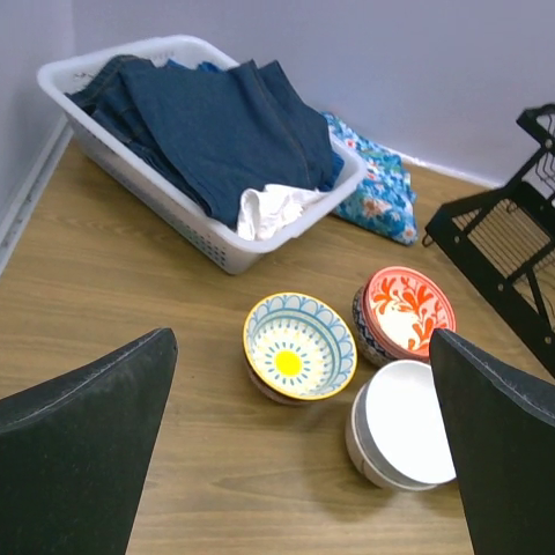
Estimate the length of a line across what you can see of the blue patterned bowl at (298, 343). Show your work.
True span: about 12.0 cm
Opposite edges: (257, 304), (341, 388)
Span in the image = sqrt((341 - 257)^2 + (388 - 304)^2) = 119 px
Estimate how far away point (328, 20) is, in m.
0.691
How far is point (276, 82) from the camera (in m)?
0.614
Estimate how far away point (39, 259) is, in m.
0.487
